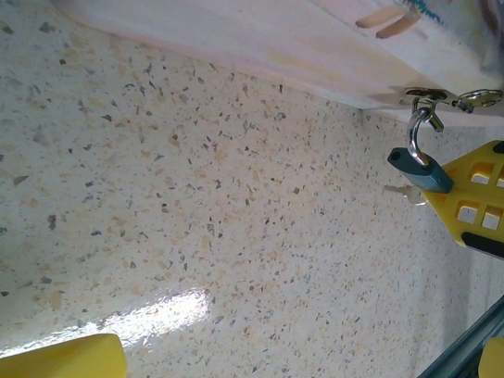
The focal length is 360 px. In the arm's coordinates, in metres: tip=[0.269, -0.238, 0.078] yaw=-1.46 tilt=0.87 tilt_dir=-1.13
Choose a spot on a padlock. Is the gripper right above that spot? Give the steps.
Padlock: pixel (419, 167)
Where the gripper would land: (170, 285)
Gap right in the picture ≈ 0.095 m
Gap up in the picture ≈ 0.042 m
Picture right, in the arm's axes = (cos(yaw), sin(yaw)) = (cos(-1.46), sin(-1.46)) = (0.111, -0.994)
Picture up, in the arm's axes = (-sin(yaw), cos(yaw)) = (0.994, 0.111)
Move = gap right * picture right + gap up * picture up = 0.095 * (0.111, -0.994) + 0.042 * (0.994, 0.111) = (0.052, -0.090) m
Goal = tip + move = (0.269, -0.238) + (0.052, -0.090) = (0.321, -0.328) m
Length of the move = sqrt(0.052^2 + (-0.090)^2) = 0.104 m
Lined up (within 0.02 m)? 0.104 >= 0.02, so no
